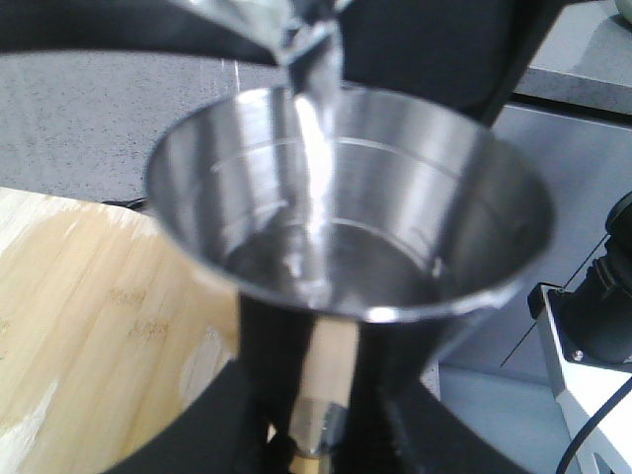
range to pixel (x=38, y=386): 243 millimeters
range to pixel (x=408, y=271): 117 millimeters
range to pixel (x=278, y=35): 68 millimeters
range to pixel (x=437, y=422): 68 millimeters
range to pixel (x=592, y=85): 652 millimeters
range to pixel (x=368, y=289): 118 millimeters
